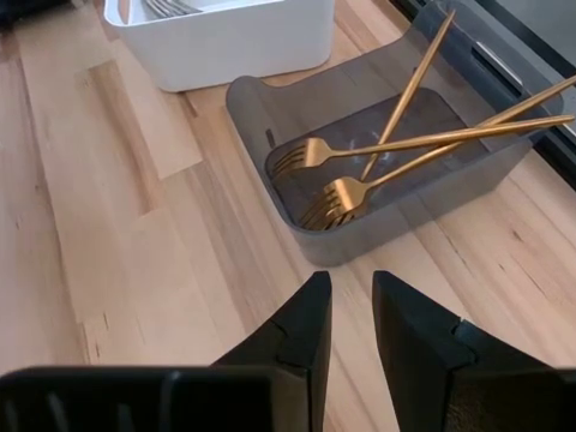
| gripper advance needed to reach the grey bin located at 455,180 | 14.4 centimeters |
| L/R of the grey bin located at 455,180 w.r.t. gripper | right |
